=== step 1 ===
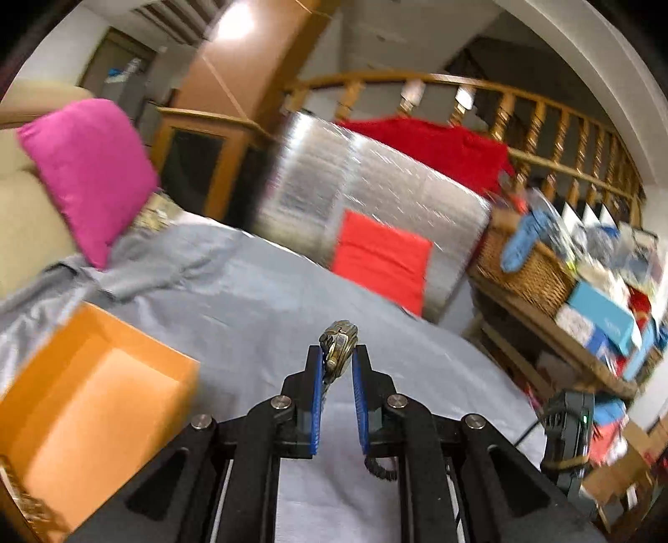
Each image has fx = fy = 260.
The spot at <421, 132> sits 93 cm from the camera.
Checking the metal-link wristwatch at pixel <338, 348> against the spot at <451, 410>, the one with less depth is the metal-link wristwatch at pixel <338, 348>.
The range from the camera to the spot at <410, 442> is 6 cm.
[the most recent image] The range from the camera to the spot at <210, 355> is 36 cm.
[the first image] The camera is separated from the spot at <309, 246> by 112 cm.
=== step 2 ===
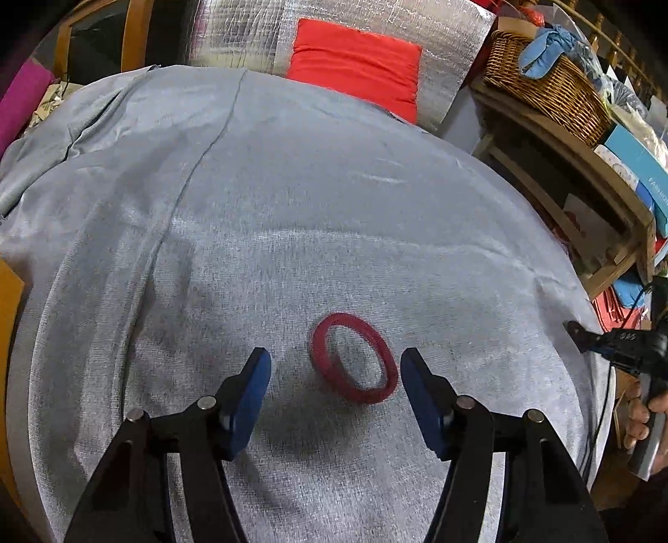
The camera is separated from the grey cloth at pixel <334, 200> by 24 cm.
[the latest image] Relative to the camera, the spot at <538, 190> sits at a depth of 64 cm.
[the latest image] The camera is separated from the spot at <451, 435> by 6 cm.
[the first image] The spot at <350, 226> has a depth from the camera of 102 cm.
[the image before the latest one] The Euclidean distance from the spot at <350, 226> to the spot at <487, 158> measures 76 cm.
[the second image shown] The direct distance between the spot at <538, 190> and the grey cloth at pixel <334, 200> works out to 86 cm.
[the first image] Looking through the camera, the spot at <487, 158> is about 95 cm away.
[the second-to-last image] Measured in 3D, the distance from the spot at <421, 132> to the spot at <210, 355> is 113 cm.
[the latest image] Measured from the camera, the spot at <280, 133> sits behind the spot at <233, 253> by 15 cm.
